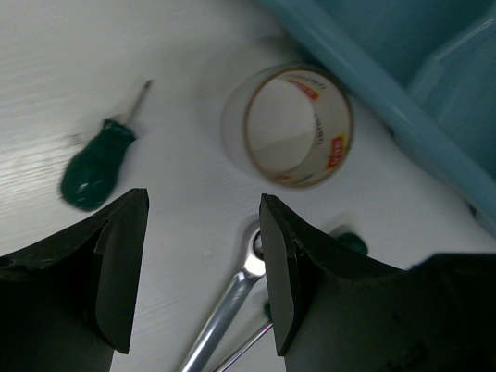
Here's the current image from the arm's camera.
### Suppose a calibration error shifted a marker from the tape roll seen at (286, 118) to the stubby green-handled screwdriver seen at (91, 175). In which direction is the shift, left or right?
left

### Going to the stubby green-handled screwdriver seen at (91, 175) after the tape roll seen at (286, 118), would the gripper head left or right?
left

